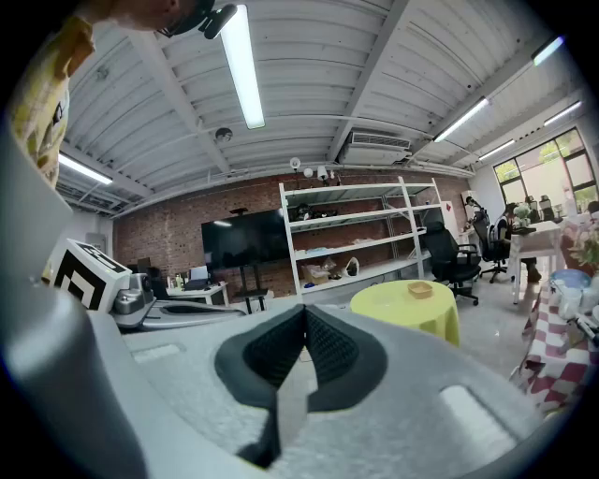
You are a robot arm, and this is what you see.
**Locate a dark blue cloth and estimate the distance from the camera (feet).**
no dark blue cloth in view

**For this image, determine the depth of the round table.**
1.9 feet

